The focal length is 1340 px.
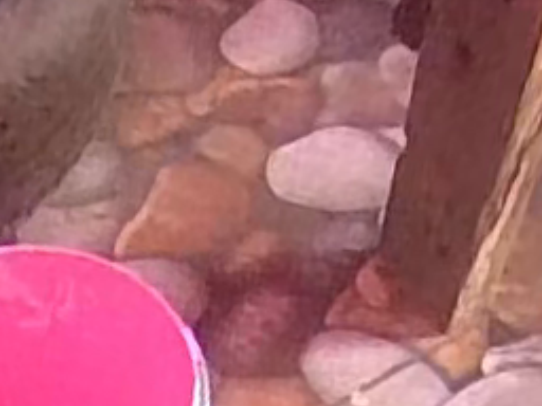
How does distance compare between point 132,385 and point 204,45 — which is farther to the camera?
point 204,45

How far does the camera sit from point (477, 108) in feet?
2.488

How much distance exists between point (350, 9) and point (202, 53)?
0.125m

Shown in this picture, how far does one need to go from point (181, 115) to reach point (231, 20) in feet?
0.372

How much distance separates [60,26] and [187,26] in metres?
0.226

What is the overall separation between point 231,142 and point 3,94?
8.29 inches

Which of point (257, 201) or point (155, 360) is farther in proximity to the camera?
point (257, 201)

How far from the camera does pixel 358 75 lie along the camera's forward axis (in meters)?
0.966

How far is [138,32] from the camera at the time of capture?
0.968 meters

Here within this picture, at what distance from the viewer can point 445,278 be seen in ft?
2.663

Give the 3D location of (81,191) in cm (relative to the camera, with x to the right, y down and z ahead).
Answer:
(-12.4, -0.8, 87.6)

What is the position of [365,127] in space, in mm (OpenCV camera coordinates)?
(65, -52, 942)

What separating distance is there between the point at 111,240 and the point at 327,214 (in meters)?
0.141

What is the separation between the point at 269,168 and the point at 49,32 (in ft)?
0.646

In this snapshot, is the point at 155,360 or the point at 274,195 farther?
the point at 274,195

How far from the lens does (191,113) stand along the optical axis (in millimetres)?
939

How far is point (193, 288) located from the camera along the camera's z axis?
0.827 meters

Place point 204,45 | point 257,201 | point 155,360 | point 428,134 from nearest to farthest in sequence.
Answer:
point 155,360 < point 428,134 < point 257,201 < point 204,45

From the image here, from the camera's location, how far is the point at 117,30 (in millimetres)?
844

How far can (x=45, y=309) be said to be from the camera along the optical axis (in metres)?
0.659

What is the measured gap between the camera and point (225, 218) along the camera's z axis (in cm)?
86.6

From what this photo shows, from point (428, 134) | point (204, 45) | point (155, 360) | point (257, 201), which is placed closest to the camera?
point (155, 360)

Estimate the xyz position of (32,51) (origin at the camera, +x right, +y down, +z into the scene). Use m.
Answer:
(-0.134, -0.086, 0.757)
